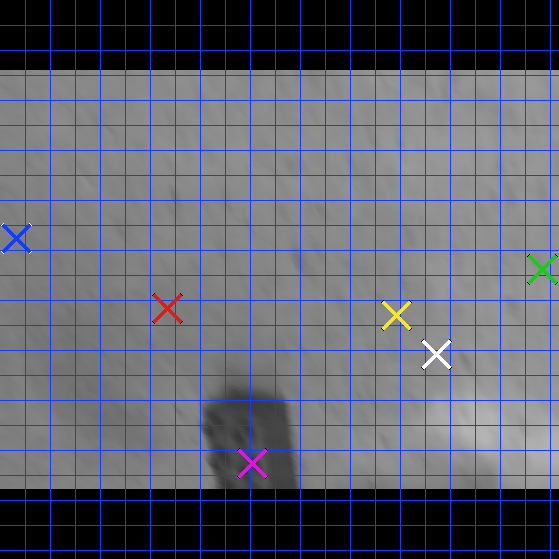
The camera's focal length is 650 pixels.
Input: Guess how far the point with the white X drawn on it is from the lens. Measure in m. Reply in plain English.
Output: Relative to the camera, the point with the white X drawn on it sits at a depth of 0.22m.
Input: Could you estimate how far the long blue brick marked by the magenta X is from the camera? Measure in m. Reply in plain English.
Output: From the lens, the long blue brick marked by the magenta X is about 0.26m away.
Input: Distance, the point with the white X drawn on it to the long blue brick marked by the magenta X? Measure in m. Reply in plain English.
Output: The real-world distance between the point with the white X drawn on it and the long blue brick marked by the magenta X is approximately 0.09m.
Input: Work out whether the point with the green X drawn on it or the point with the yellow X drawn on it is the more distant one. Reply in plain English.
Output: Comparing the point with the yellow X drawn on it and the point with the green X drawn on it, the more distant object is the point with the yellow X drawn on it.
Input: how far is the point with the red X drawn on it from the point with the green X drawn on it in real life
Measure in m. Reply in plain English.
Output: A string stretched from the point with the green X drawn on it to the point with the red X drawn on it would measure 0.17m.
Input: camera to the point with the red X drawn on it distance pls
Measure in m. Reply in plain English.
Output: Measured from the camera, the point with the red X drawn on it is 0.30m away.
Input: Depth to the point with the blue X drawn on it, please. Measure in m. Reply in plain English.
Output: In camera coordinates, the point with the blue X drawn on it has a depth of 0.36m.
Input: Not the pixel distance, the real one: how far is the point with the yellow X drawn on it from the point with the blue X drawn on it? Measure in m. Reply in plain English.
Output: The direct distance between the point with the yellow X drawn on it and the point with the blue X drawn on it works out to 0.22m.
